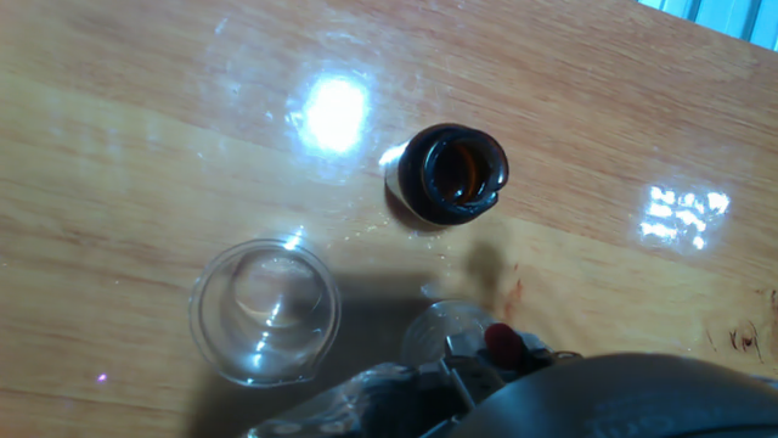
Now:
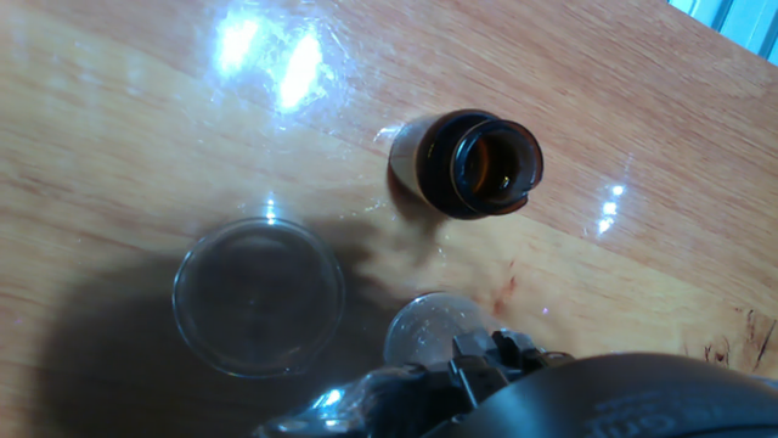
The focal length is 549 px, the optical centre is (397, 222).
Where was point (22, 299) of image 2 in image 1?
[72, 339]
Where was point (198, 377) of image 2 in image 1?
[231, 398]
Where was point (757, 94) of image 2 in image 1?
[744, 75]
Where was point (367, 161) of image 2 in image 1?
[365, 183]
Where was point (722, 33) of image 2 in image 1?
[698, 22]
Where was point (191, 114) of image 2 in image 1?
[203, 161]
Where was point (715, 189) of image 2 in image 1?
[714, 173]
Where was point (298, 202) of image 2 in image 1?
[304, 228]
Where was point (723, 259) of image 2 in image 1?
[735, 242]
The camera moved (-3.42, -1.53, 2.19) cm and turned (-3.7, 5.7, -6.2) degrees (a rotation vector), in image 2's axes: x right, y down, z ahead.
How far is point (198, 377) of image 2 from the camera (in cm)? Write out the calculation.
Match in image 1: (231, 398)
Lens distortion: small
Corrected for the turn = (231, 398) rotated by (3.7, -5.7, 6.2) degrees = (156, 343)
Shift in x = 156 - 198 = -42 px
Pixels from centre = 156 - 397 = -241 px
Depth = (focal length * move right - pixels from centre * move ahead) / shift = (549 * (-3.42) - (-241) * 2.19) / (-42) = (-1877.58 - (-527.79)) / (-42) = -1349.79 / (-42) = 32.1 cm
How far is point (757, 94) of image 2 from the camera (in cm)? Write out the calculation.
Match in image 1: (744, 75)
Lens distortion: small
Corrected for the turn = (744, 75) rotated by (3.7, -5.7, 6.2) degrees = (692, 80)
Shift in x = 692 - 757 = -65 px
Pixels from centre = 692 - 397 = 295 px
Depth = (focal length * move right - pixels from centre * move ahead) / shift = (549 * (-3.42) - 295 * 2.19) / (-65) = (-1877.58 - 646.05) / (-65) = -2523.63 / (-65) = 38.8 cm
